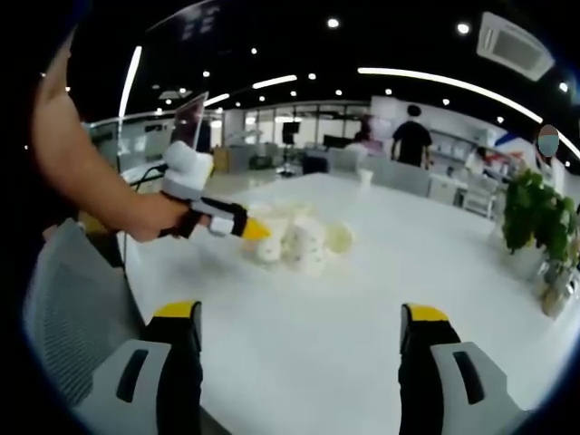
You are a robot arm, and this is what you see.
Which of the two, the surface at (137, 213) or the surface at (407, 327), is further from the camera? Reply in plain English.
the surface at (137, 213)
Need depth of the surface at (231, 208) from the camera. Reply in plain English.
That's 31.3 centimetres.
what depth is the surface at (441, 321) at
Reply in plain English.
Depth: 6.8 centimetres.
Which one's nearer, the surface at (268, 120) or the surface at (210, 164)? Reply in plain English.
The surface at (210, 164) is in front.
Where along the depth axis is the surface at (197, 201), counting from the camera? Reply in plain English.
It's roughly 26.1 centimetres from the lens.
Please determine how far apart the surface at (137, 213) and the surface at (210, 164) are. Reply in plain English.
They're about 13.6 centimetres apart.
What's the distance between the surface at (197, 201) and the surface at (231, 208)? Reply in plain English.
It comes to 6.5 centimetres.
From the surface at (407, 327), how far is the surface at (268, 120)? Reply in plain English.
Roughly 648.5 centimetres.
